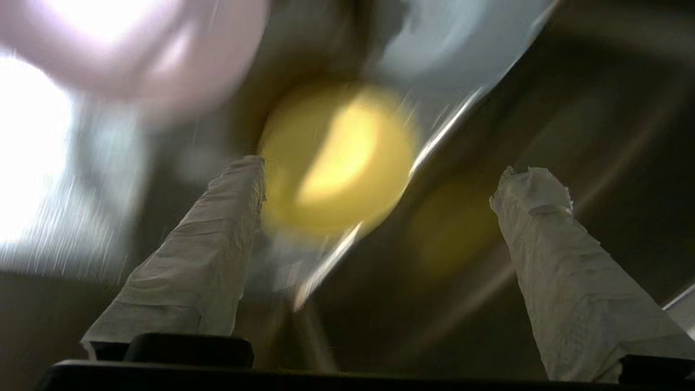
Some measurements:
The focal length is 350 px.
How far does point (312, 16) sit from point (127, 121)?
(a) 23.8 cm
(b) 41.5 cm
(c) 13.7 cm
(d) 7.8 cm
c
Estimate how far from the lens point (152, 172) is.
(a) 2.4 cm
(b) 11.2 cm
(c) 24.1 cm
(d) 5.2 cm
c
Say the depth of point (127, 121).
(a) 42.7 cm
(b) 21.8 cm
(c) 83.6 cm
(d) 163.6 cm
b
